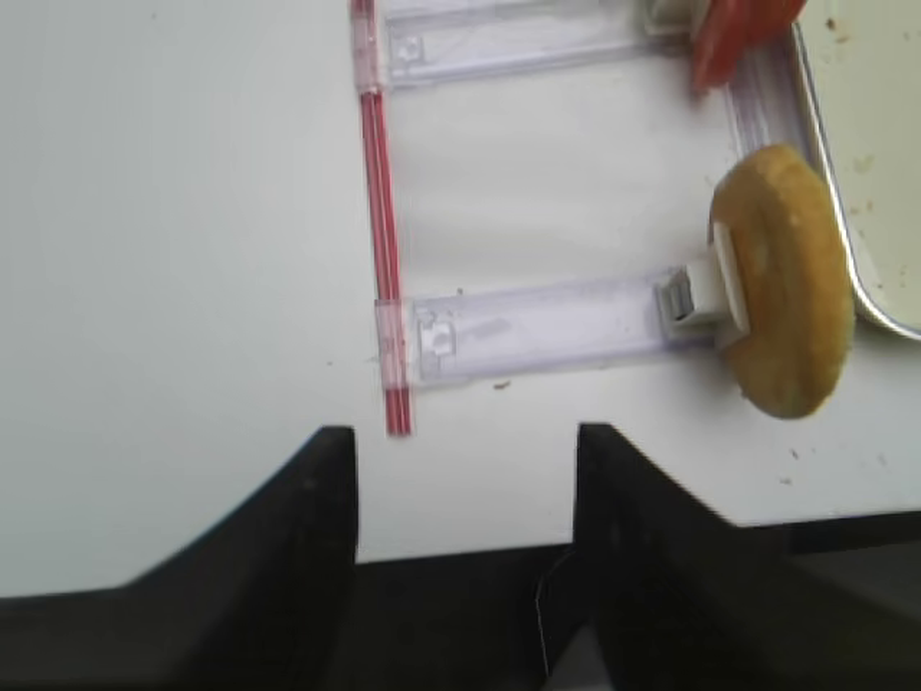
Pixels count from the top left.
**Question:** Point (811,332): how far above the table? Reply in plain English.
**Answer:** Its height is 3.5in.

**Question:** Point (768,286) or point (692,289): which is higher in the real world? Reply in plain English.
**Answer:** Point (768,286) is higher.

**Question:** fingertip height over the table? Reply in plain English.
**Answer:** I'd estimate 6.8in.

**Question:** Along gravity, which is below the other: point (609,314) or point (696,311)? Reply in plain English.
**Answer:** It's point (609,314).

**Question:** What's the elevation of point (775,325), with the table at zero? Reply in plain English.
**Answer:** Its height is 2.7in.

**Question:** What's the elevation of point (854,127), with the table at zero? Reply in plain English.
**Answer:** It's 0.0in up.

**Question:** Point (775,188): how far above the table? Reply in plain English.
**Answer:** Its height is 3.4in.

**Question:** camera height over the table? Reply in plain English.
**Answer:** It's 11.7in up.

